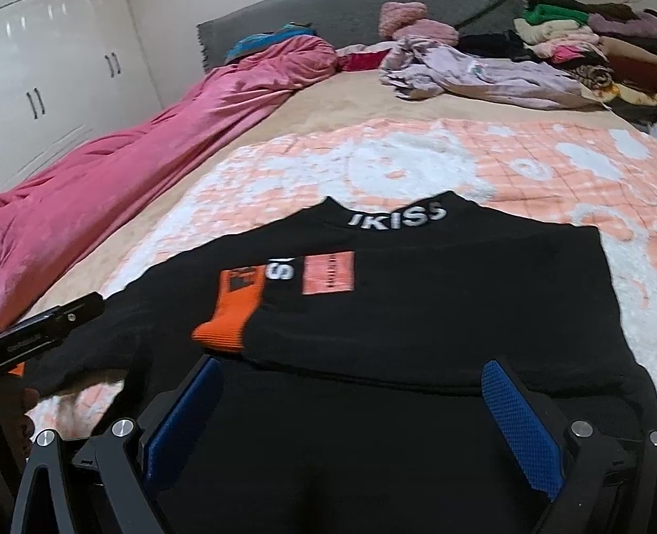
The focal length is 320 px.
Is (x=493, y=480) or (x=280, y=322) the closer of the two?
(x=493, y=480)

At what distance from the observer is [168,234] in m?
0.442

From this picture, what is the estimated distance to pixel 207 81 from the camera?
126.4cm

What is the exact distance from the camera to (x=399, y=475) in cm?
13.9

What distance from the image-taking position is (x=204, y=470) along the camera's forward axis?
163 mm

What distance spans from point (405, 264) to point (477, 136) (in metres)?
0.349

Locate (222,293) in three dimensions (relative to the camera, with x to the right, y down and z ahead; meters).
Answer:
(-0.097, 0.024, 0.281)

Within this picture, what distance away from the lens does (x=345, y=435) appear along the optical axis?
0.167m

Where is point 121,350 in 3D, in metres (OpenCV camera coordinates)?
(-0.196, 0.076, 0.248)

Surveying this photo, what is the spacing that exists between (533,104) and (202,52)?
2214 millimetres

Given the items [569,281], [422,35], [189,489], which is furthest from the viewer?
[422,35]

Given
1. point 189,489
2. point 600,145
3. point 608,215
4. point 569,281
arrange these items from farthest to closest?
point 600,145 → point 608,215 → point 569,281 → point 189,489

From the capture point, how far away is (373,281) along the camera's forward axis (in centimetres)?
25.4

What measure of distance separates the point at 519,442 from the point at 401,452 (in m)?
0.095

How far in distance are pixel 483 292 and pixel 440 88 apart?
2.400 feet

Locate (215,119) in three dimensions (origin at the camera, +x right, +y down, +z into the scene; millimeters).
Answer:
(-315, -400, 770)

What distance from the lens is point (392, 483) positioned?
0.137m

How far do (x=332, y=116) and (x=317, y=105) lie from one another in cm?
20.8

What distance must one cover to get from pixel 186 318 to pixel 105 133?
247.9cm

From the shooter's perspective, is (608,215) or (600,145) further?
(600,145)

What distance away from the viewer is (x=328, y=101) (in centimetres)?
89.8

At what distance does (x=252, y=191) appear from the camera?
0.471m
